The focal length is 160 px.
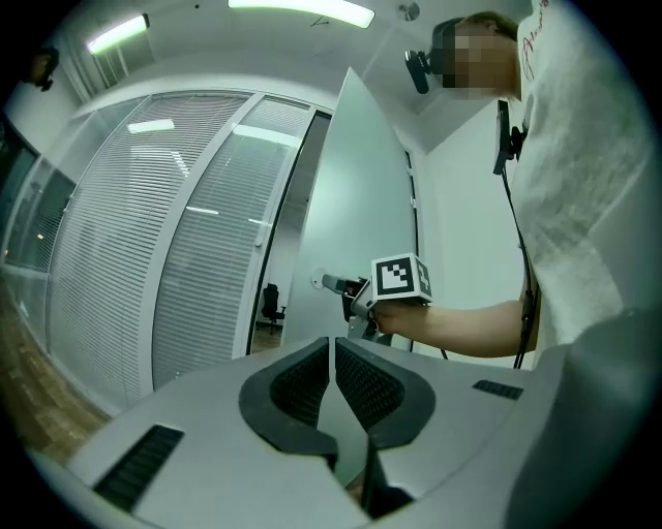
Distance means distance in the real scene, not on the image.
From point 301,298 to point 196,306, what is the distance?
43.4 centimetres

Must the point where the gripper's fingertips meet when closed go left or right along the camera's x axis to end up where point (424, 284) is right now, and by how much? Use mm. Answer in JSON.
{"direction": "right", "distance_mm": 131}

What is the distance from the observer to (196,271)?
1.705 feet

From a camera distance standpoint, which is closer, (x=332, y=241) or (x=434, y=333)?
(x=434, y=333)

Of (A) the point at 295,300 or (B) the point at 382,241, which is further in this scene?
(B) the point at 382,241

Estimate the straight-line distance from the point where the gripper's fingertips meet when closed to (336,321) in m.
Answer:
0.506

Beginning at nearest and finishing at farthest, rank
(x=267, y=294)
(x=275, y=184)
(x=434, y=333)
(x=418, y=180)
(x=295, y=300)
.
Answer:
(x=434, y=333) → (x=295, y=300) → (x=275, y=184) → (x=418, y=180) → (x=267, y=294)

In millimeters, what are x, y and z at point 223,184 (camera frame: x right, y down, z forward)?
(-507, -370, 614)

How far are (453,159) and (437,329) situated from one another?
145.8 centimetres

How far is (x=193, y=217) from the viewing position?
54.8 cm

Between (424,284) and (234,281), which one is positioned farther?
(234,281)

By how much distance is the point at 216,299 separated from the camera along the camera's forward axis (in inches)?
20.76

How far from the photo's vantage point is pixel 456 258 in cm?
85.9

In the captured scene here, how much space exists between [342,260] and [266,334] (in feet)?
10.048

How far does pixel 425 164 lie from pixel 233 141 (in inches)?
60.08

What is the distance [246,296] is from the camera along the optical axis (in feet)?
1.842

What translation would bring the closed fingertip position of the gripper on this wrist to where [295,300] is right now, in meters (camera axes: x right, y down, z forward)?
(-0.131, 0.079, 0.419)

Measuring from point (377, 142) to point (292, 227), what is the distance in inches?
133.11

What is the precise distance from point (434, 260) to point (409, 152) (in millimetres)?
987

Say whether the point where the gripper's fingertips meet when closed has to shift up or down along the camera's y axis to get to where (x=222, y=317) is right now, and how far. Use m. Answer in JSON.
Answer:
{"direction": "down", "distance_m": 0.164}

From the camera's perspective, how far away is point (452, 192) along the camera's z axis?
94.5 cm

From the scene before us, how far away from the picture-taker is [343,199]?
2.366ft

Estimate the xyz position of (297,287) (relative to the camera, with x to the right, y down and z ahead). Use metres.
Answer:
(-0.118, 0.091, 0.541)

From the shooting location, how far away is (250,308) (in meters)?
0.556

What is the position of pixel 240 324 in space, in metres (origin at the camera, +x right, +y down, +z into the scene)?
(-0.349, 0.244, 0.533)

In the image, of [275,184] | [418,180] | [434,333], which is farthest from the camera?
[418,180]

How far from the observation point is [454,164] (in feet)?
3.046
